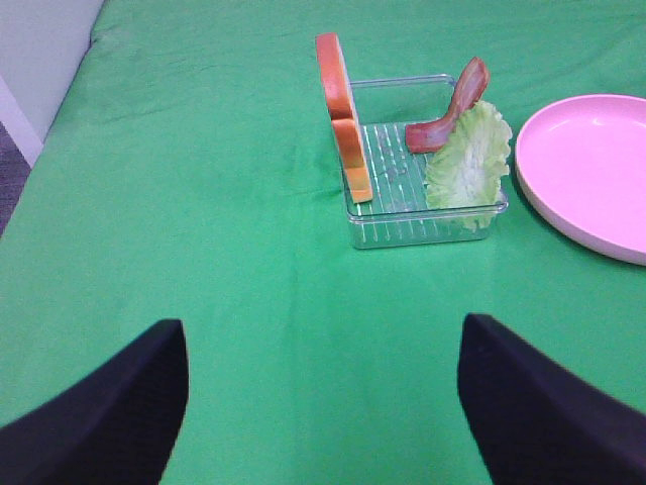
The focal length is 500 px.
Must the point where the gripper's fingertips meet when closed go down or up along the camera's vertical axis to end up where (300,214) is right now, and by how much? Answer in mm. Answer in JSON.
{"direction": "up", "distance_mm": 37}

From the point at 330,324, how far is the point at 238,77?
36.3cm

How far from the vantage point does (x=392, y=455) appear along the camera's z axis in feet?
1.096

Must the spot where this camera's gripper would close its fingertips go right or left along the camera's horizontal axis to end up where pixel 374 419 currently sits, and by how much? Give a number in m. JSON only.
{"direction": "right", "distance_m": 0.038}

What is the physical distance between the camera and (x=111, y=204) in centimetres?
48.8

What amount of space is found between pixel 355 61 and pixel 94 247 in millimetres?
384

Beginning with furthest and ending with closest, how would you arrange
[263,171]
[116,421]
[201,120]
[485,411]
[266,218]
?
[201,120] → [263,171] → [266,218] → [485,411] → [116,421]

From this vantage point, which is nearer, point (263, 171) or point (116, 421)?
point (116, 421)

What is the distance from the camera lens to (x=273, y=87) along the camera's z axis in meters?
0.606

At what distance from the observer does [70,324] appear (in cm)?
40.4

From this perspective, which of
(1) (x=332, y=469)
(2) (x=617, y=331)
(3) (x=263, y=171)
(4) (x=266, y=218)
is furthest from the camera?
(3) (x=263, y=171)

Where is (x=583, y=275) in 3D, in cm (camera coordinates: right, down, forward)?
(21.9, 4.6, 41.9)

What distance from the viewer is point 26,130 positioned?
21.40 inches

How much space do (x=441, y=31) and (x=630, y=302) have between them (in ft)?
1.414

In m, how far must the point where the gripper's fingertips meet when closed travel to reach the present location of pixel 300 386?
0.261

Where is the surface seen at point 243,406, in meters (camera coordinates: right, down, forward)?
(-0.055, 0.133, 0.357)

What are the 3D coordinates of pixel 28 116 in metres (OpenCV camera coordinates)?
(-0.313, -0.111, 0.539)

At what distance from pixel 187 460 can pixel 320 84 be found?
1.424 ft

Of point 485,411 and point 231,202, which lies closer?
point 485,411

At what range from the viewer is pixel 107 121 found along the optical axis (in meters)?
0.573

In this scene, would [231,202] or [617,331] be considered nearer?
[617,331]

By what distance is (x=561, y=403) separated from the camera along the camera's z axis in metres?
0.079

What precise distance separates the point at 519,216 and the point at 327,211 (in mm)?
177

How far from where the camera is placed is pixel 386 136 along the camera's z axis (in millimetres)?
540

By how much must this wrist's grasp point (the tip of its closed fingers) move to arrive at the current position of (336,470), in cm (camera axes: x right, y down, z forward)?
(1.0, 13.2, 20.8)

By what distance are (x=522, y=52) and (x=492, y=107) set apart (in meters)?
0.256

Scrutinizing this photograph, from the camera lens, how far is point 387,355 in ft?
1.244
